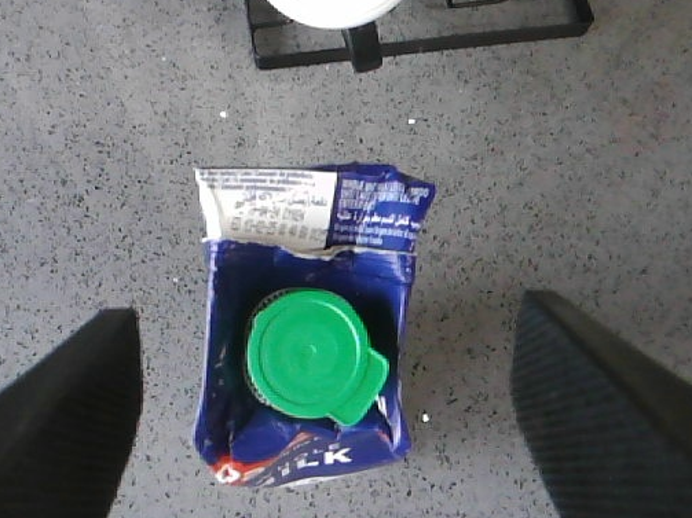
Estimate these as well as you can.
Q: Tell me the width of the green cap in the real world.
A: About 36 millimetres.
